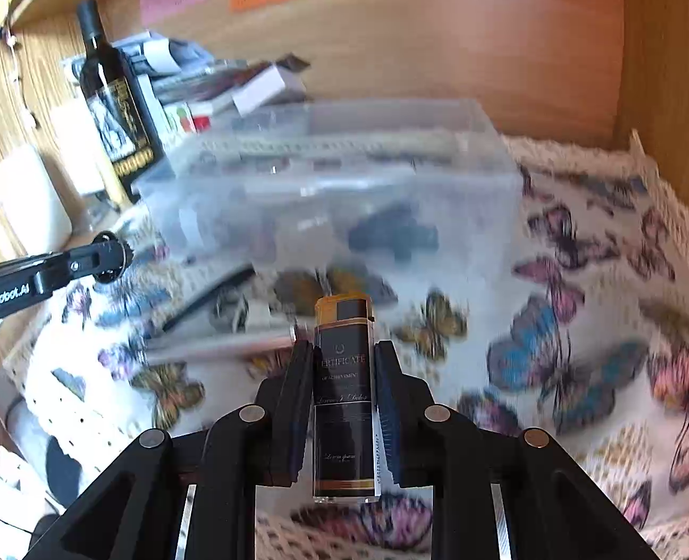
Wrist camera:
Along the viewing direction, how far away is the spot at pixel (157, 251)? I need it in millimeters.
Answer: ~260 mm
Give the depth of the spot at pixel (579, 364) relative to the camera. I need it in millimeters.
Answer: ~141 mm
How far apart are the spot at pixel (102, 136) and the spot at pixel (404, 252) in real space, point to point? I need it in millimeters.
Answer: ~370 mm
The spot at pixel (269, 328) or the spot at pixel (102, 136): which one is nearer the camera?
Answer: the spot at pixel (269, 328)
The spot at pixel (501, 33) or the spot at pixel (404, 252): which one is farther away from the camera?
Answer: the spot at pixel (501, 33)
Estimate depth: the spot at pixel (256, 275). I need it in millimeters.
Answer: ~220 mm
